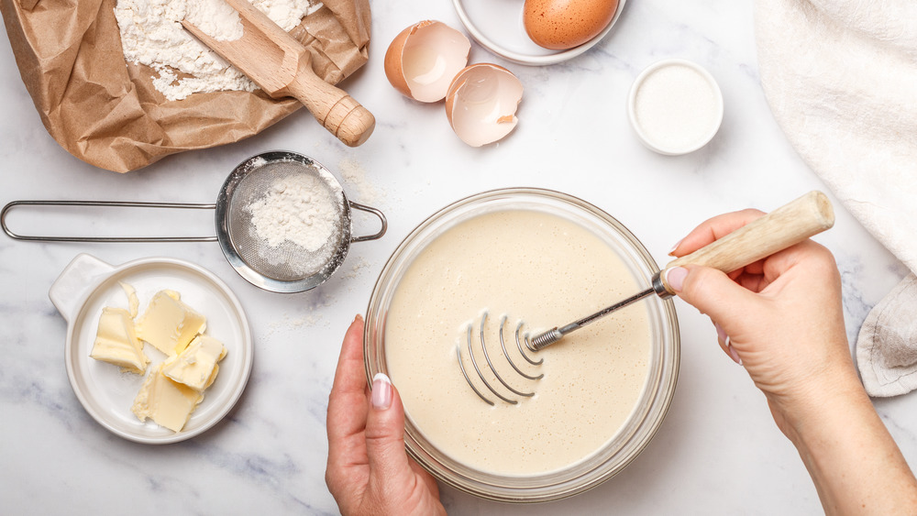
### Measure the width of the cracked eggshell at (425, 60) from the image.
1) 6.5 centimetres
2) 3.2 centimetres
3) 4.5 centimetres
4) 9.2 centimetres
3

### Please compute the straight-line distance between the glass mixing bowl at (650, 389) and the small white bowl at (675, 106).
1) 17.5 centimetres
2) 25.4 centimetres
1

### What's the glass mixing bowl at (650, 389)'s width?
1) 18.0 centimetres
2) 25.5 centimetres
1

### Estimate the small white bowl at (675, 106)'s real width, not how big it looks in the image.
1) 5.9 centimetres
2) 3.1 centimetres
1

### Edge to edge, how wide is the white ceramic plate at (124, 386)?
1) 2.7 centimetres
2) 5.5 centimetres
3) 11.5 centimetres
3

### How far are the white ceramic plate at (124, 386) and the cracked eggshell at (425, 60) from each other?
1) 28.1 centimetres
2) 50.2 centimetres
1

